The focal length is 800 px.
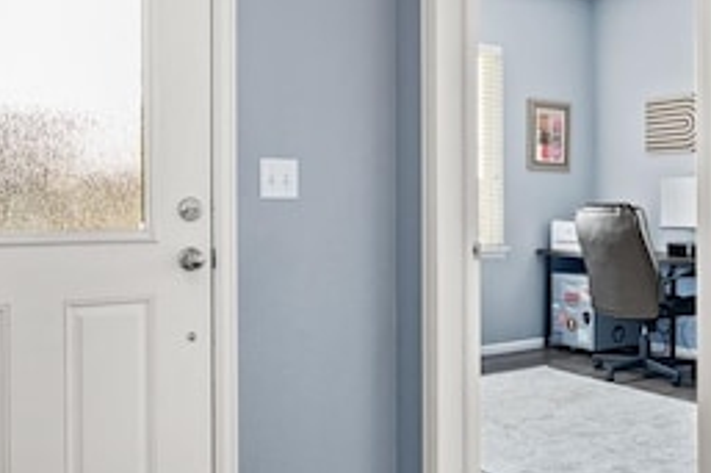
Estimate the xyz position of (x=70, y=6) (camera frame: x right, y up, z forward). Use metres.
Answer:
(-0.72, 0.59, 2.17)

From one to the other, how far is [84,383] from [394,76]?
4.24 ft

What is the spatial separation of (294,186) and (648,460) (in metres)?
1.92

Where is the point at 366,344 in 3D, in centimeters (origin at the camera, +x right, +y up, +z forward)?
(5, -35, 259)

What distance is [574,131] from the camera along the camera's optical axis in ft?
20.2

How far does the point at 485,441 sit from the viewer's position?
3.60m

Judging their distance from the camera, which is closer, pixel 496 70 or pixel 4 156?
pixel 4 156

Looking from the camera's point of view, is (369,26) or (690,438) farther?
(690,438)

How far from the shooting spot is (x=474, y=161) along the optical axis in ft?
8.15

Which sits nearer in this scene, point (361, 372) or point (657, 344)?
point (361, 372)

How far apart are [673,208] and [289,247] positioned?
3768 millimetres

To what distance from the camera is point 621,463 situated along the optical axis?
3.21m

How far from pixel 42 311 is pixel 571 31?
5.03 metres

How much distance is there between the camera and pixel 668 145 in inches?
219

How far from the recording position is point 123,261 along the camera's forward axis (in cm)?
224

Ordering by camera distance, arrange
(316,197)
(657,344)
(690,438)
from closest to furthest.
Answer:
(316,197), (690,438), (657,344)

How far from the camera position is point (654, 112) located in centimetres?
568

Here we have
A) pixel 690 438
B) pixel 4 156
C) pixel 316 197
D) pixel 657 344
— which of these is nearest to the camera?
pixel 4 156

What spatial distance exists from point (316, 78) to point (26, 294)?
39.6 inches

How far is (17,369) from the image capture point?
2122 mm

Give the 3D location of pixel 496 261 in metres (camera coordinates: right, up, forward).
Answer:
(1.05, -0.18, 5.78)

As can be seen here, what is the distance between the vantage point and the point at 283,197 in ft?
8.04

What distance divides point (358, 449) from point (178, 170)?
104cm
